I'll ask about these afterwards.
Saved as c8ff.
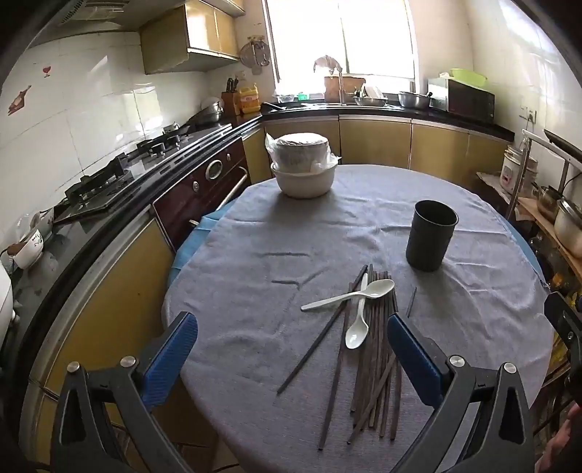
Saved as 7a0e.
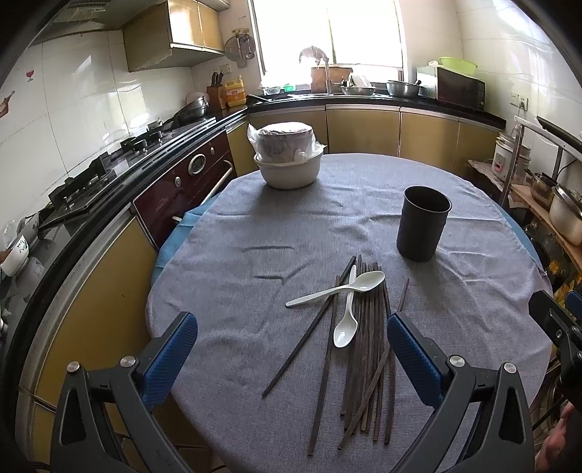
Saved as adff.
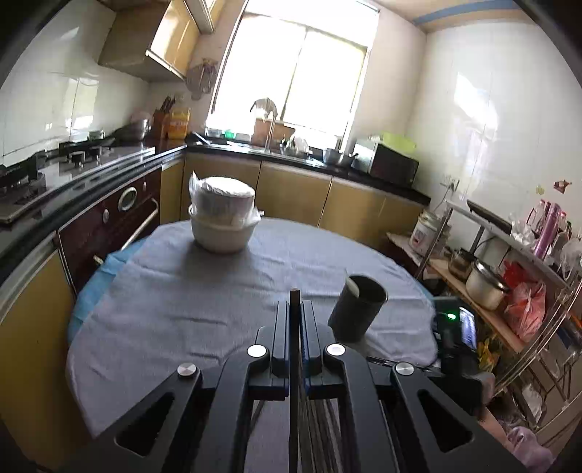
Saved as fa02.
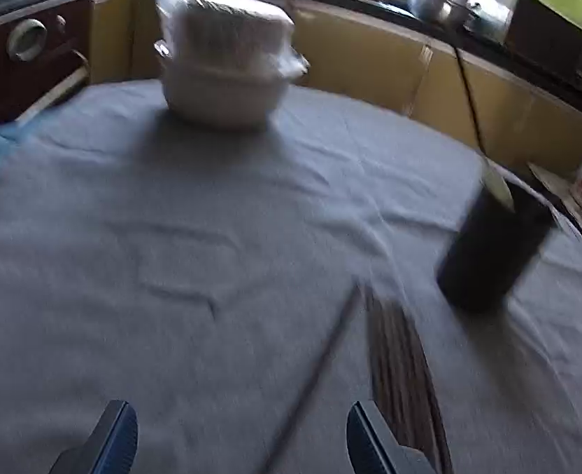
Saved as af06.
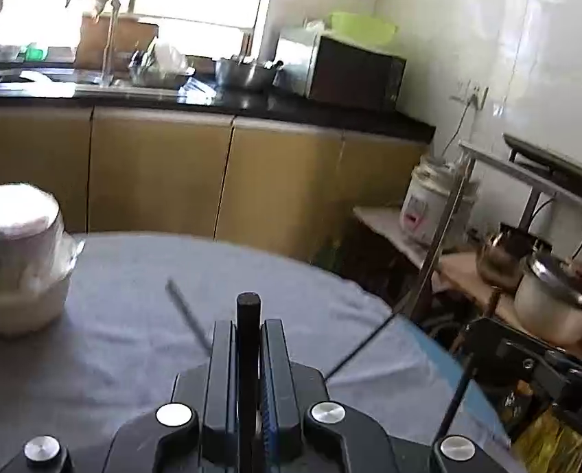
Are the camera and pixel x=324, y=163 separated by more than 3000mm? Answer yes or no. no
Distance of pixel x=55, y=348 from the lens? About 450mm from the camera.
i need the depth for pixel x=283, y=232 1509mm, roughly.
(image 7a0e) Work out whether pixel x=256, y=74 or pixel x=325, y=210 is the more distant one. Pixel x=256, y=74 sits farther back.
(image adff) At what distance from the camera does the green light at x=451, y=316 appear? The green light at x=451, y=316 sits about 167mm away.
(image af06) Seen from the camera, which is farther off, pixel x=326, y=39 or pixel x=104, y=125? Pixel x=326, y=39, by depth.
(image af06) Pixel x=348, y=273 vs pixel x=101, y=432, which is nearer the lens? The nearer one is pixel x=101, y=432.
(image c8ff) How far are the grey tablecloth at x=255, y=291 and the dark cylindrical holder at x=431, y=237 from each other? I get 299mm.
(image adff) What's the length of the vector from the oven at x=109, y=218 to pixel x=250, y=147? Just about 1279mm.
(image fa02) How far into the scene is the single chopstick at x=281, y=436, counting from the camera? About 216mm.
